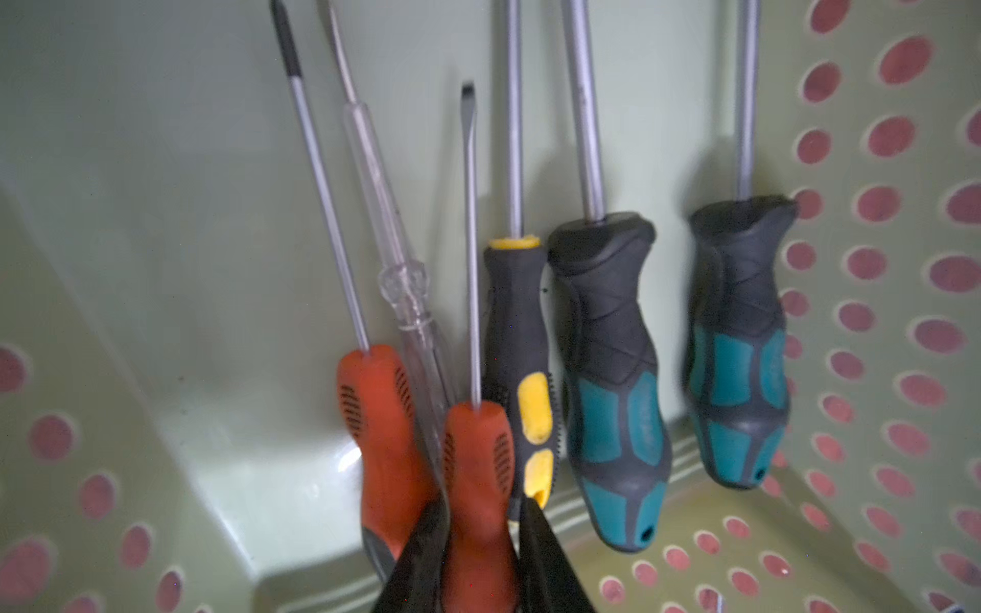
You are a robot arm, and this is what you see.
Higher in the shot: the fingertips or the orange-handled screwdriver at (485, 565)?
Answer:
The fingertips.
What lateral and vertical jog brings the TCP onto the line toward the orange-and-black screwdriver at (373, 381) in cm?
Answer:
Left: 3.0 cm, then up: 3.1 cm.
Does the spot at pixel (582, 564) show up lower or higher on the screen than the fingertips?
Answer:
Lower.
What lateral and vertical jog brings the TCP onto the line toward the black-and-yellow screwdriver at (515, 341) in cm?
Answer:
Right: 0.8 cm, then up: 3.8 cm.
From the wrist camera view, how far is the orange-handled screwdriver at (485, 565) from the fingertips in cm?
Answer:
2.1 cm.
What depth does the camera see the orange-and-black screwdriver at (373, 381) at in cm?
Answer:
9.2 cm.
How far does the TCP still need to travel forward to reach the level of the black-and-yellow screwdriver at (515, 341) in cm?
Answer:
1.9 cm.
